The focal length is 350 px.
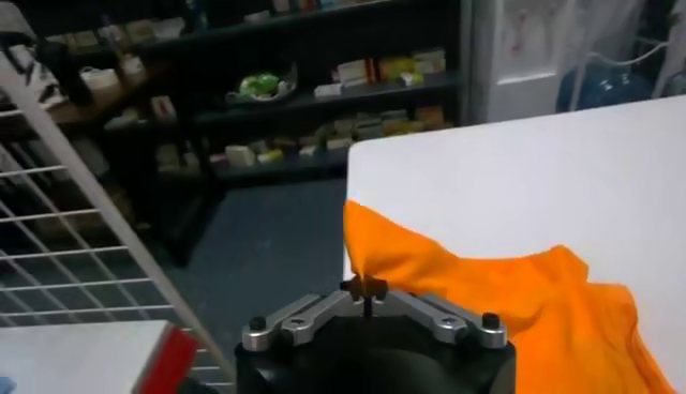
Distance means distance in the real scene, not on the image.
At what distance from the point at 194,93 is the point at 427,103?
1.258 m

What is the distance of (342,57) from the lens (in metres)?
1.800

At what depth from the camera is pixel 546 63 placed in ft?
4.788

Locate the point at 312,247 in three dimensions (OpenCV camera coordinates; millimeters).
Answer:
(-144, 217, 1565)

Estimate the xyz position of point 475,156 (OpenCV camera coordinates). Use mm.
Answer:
(196, -63, 529)

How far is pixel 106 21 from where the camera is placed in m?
1.546

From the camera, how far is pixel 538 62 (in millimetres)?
1457

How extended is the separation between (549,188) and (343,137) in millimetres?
1528

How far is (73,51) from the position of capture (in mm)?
1710

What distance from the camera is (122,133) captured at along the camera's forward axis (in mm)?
1914

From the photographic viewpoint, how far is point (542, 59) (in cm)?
144.7

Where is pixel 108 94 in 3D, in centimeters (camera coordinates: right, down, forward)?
(-86.5, -38.1, 127.8)

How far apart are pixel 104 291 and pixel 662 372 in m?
1.841

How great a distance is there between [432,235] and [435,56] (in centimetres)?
147.7

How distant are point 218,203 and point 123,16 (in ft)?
3.381

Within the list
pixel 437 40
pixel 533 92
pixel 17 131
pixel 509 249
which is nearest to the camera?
pixel 509 249

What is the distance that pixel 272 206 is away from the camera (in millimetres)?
1851

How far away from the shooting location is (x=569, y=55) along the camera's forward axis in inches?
64.95

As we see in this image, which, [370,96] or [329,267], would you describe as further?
[370,96]

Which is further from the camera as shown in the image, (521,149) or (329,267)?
(329,267)

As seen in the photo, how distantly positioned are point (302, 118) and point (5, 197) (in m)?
1.552

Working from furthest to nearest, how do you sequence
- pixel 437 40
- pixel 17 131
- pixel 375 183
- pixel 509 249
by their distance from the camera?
pixel 437 40, pixel 17 131, pixel 375 183, pixel 509 249

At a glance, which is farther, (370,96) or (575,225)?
(370,96)
